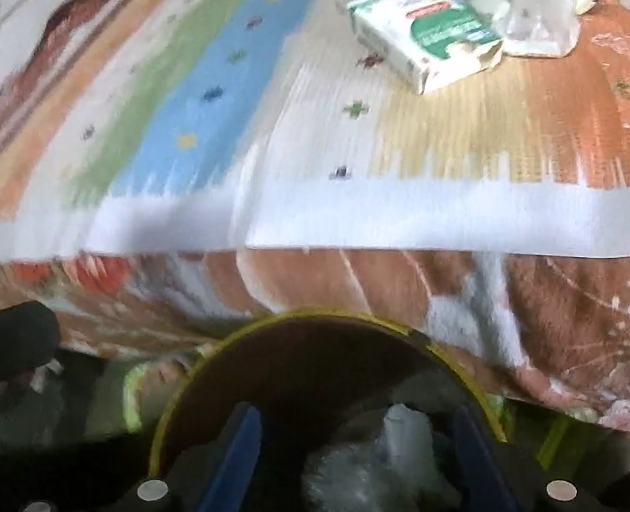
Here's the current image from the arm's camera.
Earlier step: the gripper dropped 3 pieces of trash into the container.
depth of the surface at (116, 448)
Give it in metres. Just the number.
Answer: 0.305
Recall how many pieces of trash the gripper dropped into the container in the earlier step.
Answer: 3 pieces of trash
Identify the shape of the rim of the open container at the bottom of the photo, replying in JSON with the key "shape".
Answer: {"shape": "round"}
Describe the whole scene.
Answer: A colorful striped cloth with a white border lies over a brownish patterned fabric, with a small box and some crumpled clear plastic resting on it near the top. Below the fabric's edge is an open, dark-inside container with some clear plastic in it. Dark gripper parts show along the bottom and left edges.
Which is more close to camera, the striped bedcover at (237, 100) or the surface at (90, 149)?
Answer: striped bedcover at (237, 100)
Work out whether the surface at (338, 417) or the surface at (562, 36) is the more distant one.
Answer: surface at (338, 417)
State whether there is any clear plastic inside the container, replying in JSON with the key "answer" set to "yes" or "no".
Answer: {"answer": "yes"}
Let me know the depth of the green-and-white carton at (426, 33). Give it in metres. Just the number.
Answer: 0.248
